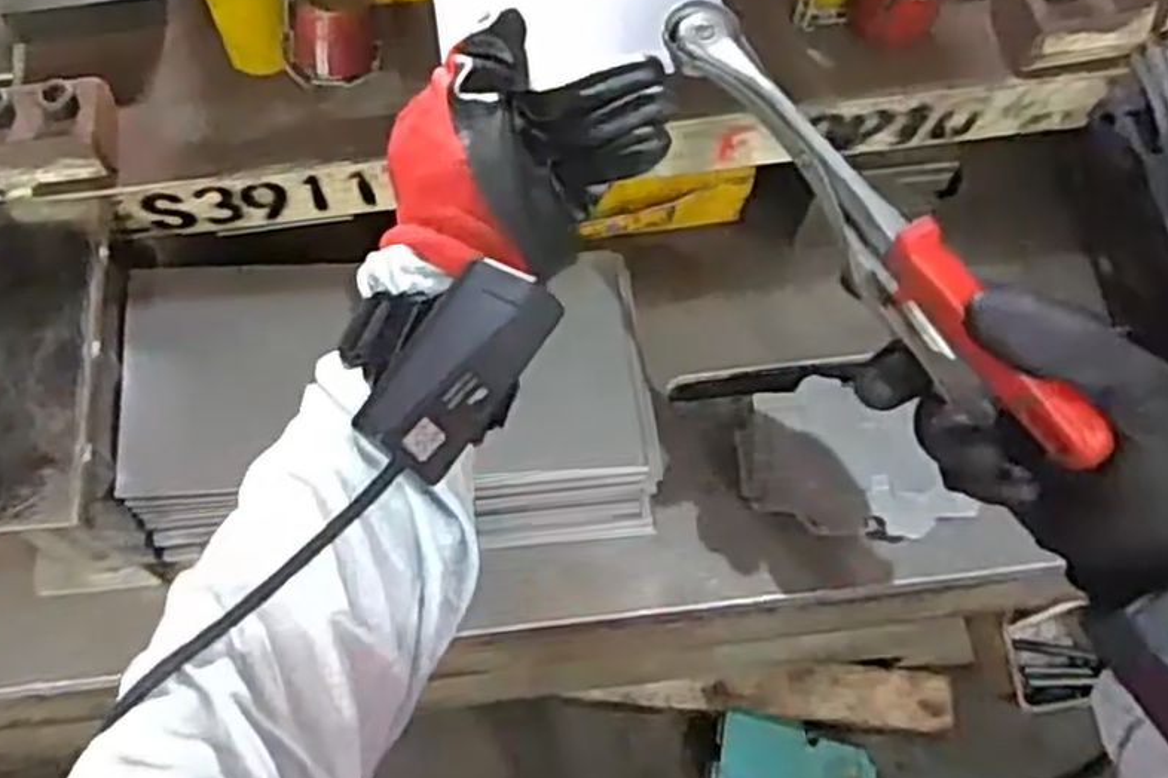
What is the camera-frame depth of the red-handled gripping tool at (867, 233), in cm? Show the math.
Edges: (677, 6), (1077, 469)
True span parallel to the image plane ≈ 22.4 cm
Apparent span = √((1077 − 677)² + (469 − 6)²) = 612 px
Focal length ≈ 1030 px
Distance = focal length × true span ÷ apparent span = 1030 × 22.4 ÷ 612 = 37.7 cm
